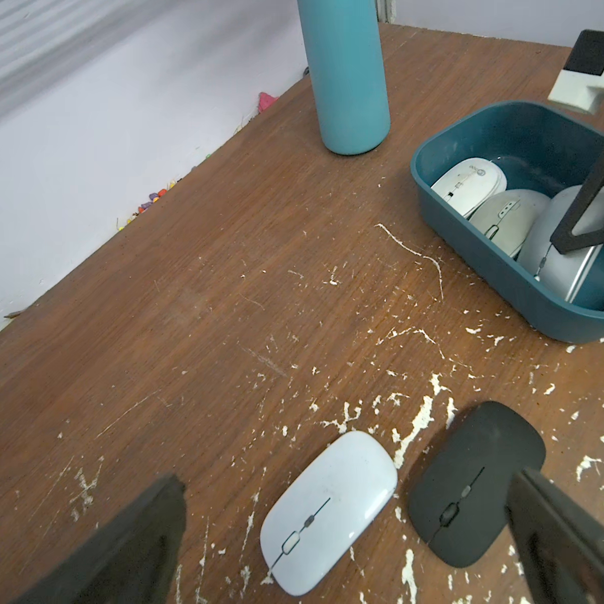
In a swap of the flat white mouse at (328,510) and the black mouse at (474,476), is the black mouse at (474,476)'s trip across the image toward the right or left?

Left

Does hugging the right side of the frame give more or less clearance from the black mouse at (474,476) than hugging the left side?

Less

